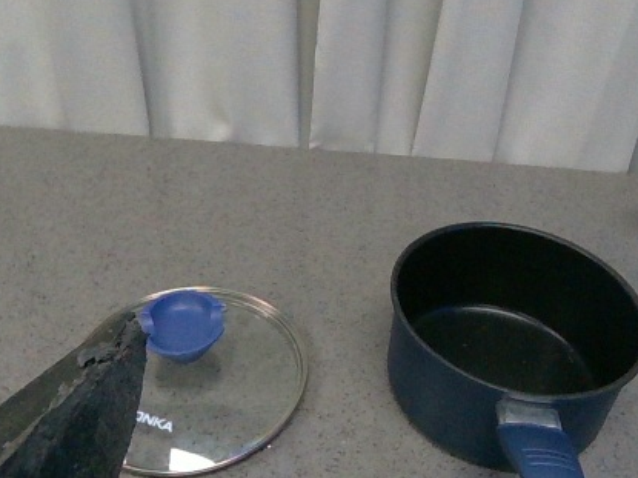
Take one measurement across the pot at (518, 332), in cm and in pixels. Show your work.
True span ≈ 13.2 cm
Edge pixels: (389, 379), (604, 416)
Span in pixels = √((604 − 389)² + (416 − 379)²) = 218 px
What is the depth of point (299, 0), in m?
0.658
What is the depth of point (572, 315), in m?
0.459
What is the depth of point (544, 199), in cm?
68.1
